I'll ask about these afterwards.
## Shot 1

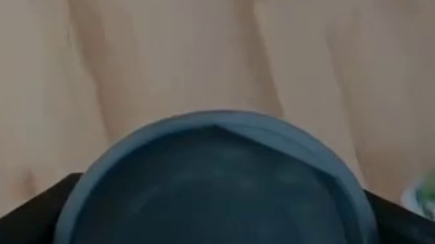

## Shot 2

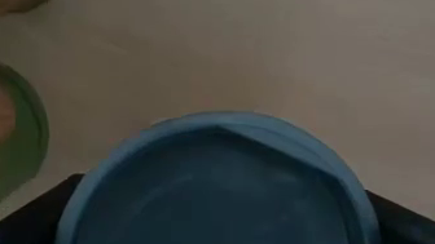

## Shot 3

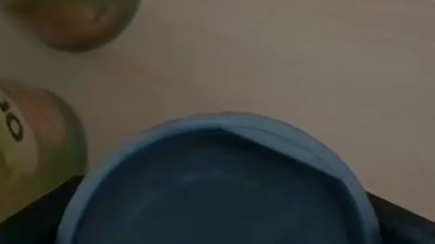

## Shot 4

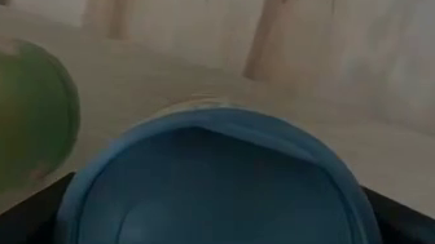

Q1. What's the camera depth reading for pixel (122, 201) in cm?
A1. 8.5 cm.

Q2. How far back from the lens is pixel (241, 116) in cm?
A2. 8.1 cm.

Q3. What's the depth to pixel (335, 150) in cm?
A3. 18.4 cm.

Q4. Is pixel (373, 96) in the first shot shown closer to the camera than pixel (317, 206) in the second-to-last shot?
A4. No.

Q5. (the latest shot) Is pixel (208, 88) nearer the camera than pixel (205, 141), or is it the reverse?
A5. Pixel (205, 141).

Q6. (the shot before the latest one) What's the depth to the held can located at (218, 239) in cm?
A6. 8.8 cm.

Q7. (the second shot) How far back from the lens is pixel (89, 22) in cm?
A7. 18.1 cm.

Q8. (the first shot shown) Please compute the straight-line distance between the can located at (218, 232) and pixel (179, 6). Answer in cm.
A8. 27.1 cm.

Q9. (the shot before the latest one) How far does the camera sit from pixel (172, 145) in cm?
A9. 8.6 cm.

